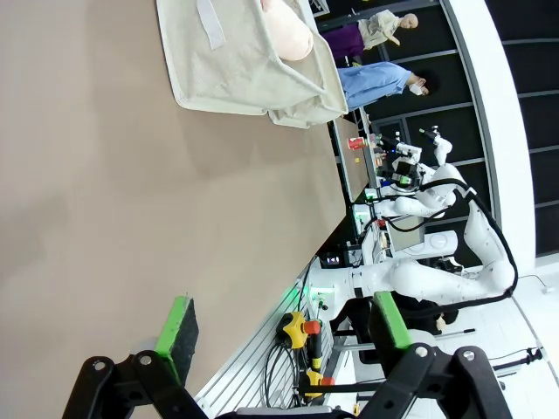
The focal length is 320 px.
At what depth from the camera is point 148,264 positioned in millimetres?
287

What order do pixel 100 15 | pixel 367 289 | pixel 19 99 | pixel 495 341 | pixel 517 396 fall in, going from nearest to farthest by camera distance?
pixel 19 99 → pixel 100 15 → pixel 367 289 → pixel 517 396 → pixel 495 341

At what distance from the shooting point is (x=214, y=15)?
31.2 cm

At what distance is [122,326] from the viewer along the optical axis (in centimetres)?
24.3

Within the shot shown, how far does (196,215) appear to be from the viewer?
37.1 centimetres

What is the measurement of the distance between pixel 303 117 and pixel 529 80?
412.6 centimetres

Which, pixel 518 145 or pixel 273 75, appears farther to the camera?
pixel 518 145

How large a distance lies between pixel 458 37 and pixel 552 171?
2.147 meters

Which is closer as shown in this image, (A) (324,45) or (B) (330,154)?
(A) (324,45)

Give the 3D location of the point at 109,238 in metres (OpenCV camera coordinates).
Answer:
(-0.148, 0.021, 0.249)

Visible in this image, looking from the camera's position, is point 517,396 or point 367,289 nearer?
point 367,289

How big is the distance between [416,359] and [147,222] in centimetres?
27.2

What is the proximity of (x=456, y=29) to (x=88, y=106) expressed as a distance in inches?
180.24

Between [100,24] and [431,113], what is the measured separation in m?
4.330

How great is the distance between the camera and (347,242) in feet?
7.243

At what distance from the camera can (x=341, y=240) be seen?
2210 mm

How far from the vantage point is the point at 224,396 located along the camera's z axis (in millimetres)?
556

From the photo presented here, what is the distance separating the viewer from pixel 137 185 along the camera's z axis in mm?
290

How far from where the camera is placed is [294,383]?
2.763ft

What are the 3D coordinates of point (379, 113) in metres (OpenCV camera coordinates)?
(1.382, -1.386, 4.073)

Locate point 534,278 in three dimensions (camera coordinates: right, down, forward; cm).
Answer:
(332.1, 82.5, 309.5)

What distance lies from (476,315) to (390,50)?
11.658ft

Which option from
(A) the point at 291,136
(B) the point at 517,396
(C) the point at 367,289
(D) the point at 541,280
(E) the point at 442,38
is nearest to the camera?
(A) the point at 291,136
